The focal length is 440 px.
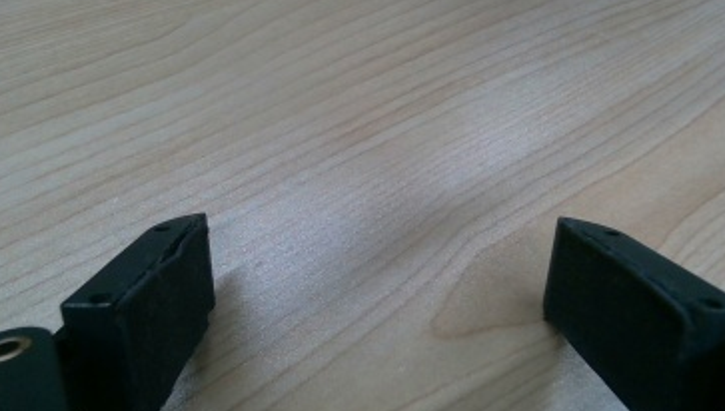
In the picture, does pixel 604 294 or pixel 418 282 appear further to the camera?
pixel 418 282

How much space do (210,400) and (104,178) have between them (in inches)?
2.63

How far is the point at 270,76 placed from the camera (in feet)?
0.447

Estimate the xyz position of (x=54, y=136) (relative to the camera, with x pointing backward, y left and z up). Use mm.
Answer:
(-120, 89, 20)

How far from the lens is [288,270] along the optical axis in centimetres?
10.6

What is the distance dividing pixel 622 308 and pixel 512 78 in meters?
0.090

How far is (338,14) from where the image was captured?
0.152 meters

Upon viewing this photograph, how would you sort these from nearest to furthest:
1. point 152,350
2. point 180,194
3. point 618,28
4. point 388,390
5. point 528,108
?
point 152,350 < point 388,390 < point 180,194 < point 528,108 < point 618,28

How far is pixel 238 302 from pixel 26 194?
0.067m

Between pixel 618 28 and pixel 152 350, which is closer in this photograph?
pixel 152 350

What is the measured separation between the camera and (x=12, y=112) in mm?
123

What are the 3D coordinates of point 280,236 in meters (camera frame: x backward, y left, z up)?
(-0.110, 0.021, -0.008)

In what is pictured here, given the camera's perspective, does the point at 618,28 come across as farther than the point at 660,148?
Yes

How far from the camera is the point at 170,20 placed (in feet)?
0.481

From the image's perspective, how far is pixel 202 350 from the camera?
95mm

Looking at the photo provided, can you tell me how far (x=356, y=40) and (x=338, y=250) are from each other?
76 mm

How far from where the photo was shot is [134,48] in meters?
0.139

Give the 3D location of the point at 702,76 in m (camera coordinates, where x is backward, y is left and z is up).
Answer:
(-0.147, -0.110, 0.042)

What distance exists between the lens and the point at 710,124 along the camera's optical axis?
5.39 inches

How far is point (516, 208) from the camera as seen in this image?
0.118m

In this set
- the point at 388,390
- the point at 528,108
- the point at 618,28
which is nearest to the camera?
the point at 388,390

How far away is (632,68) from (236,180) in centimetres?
13.1

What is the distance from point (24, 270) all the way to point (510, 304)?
0.388 feet
